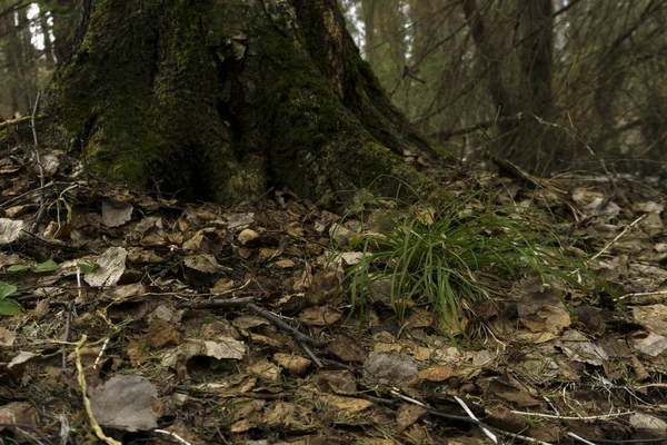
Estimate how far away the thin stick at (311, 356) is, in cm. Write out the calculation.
Endpoints: (300, 341), (322, 367)
Physical size ~ 3.4 cm
Size in the image = sqrt((322 - 300)**2 + (367 - 341)**2) = 34 px
Focal length ~ 640 px
Depth = focal length * physical size / size in the image = 640 * 3.4 / 34 = 64.0 cm
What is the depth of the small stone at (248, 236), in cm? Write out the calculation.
Endpoints: (239, 242), (255, 231)
Physical size ~ 2.7 cm
Size in the image = sqrt((255 - 239)**2 + (242 - 231)**2) = 19 px
Depth = focal length * physical size / size in the image = 640 * 2.7 / 19 = 90.9 cm
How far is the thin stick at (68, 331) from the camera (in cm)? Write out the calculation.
Endpoints: (72, 299), (62, 370)
Physical size ~ 6.7 cm
Size in the image = sqrt((72 - 62)**2 + (370 - 299)**2) = 72 px
Depth = focal length * physical size / size in the image = 640 * 6.7 / 72 = 59.6 cm
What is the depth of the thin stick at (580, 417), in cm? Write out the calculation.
Endpoints: (511, 413), (634, 413)
Physical size ~ 11.1 cm
Size in the image = 634 - 511 = 123 px
Depth = focal length * physical size / size in the image = 640 * 11.1 / 123 = 57.8 cm
